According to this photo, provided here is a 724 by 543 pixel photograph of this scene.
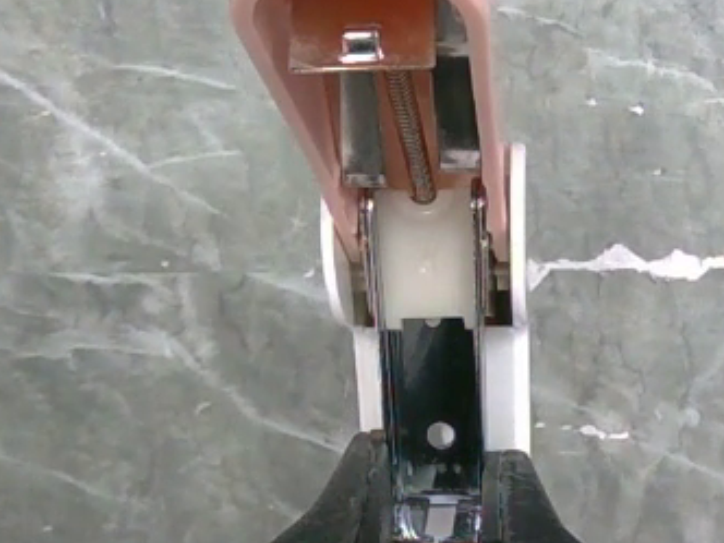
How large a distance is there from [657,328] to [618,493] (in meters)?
0.037

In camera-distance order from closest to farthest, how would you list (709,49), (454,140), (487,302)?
(454,140)
(487,302)
(709,49)

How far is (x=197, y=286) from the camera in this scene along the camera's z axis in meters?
0.199

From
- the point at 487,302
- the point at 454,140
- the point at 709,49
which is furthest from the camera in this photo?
the point at 709,49

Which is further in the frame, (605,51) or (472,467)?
(605,51)

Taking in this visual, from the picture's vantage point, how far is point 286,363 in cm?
19.9

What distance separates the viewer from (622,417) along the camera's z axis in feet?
0.642

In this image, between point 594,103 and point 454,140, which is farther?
point 594,103

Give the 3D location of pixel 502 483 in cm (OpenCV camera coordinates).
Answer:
(1.8, 2.7, 11.7)

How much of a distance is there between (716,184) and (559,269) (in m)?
0.037

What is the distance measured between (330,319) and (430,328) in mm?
65

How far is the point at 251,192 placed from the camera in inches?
7.77

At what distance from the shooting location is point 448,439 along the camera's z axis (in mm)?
141

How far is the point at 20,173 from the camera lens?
0.200 meters

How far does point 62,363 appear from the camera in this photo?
201 millimetres

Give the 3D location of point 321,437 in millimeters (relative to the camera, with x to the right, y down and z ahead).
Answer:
(-8, 35, 199)

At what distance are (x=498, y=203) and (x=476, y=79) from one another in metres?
0.027

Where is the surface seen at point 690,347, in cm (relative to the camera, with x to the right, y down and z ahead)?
(7.0, 1.6, 19.4)

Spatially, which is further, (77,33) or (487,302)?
(77,33)

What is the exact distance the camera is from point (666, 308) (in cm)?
19.4

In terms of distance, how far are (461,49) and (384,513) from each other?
5.3 centimetres

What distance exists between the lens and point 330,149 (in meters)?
0.111

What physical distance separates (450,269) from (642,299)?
0.079 meters
